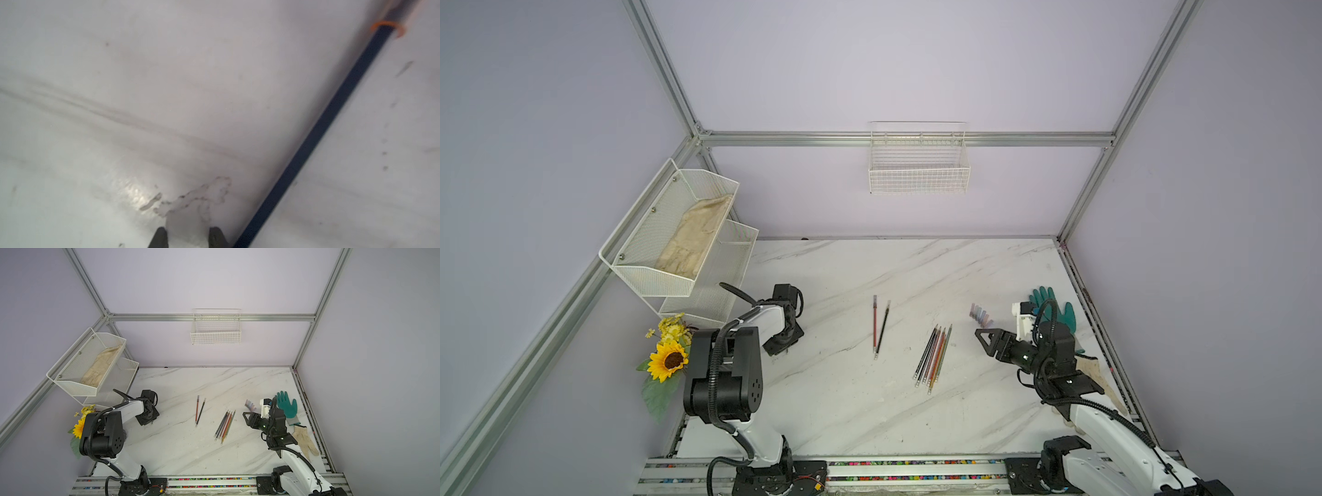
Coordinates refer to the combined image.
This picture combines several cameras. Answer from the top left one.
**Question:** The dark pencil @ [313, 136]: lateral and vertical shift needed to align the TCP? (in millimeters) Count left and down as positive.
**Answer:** -53, -46

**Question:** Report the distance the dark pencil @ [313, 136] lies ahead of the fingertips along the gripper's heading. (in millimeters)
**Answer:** 13

